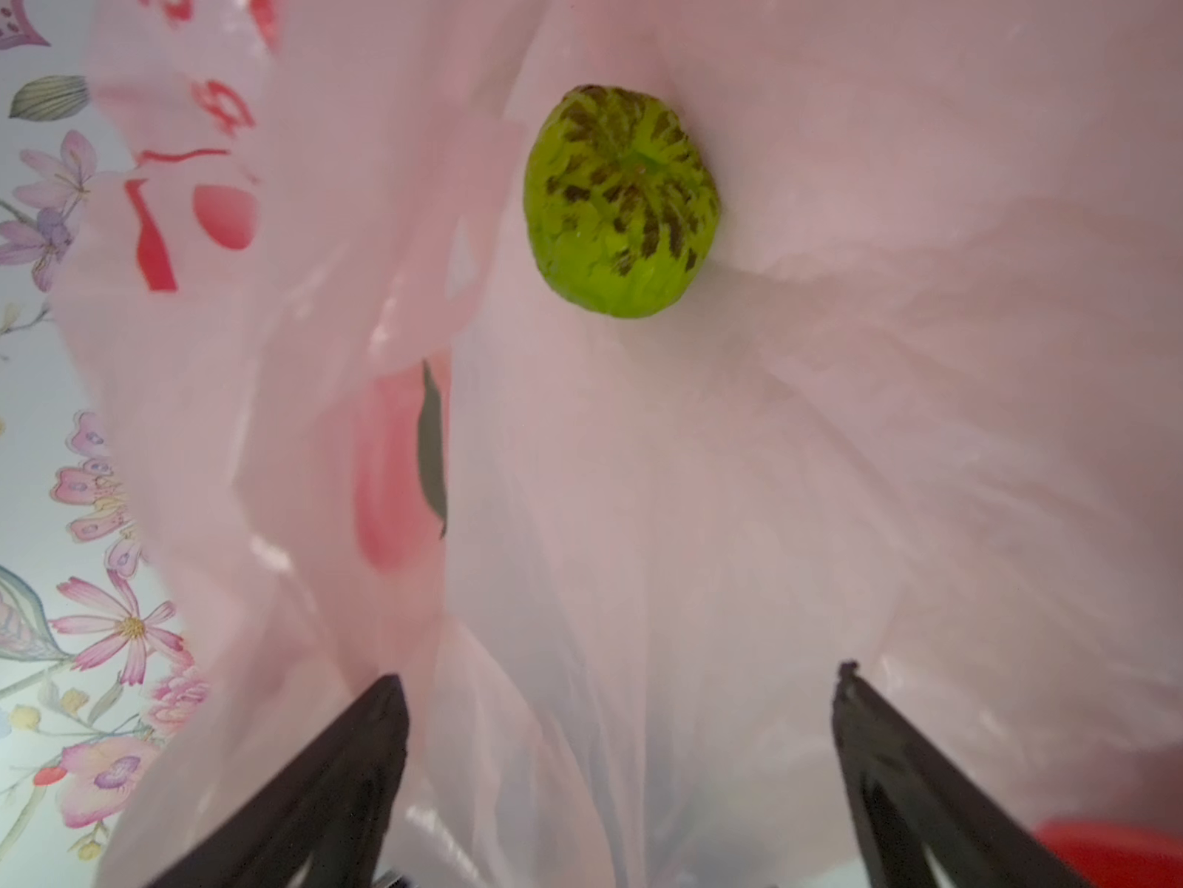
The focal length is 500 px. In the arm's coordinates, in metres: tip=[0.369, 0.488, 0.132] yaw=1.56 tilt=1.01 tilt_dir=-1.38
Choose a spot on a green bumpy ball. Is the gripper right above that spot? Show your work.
Green bumpy ball: at (621, 201)
Where the gripper would land: (940, 470)
Gap right in the image ≈ -0.092 m
Gap up in the image ≈ 0.057 m
Image right, in the arm's axes = (cos(yaw), sin(yaw)) = (cos(1.56), sin(1.56)) = (0.011, 1.000)
Image up, in the arm's axes = (-sin(yaw), cos(yaw)) = (-1.000, 0.011)
Move = gap right × image right + gap up × image up = -0.092 × (0.011, 1.000) + 0.057 × (-1.000, 0.011) = (-0.058, -0.091) m
New position = tip + move = (0.369, 0.488) + (-0.058, -0.091) = (0.311, 0.397) m
Length of the move = √((-0.058)² + (-0.091)²) = 0.108 m
Lined up (within 0.02 m)? 0.108 ≥ 0.02, so no
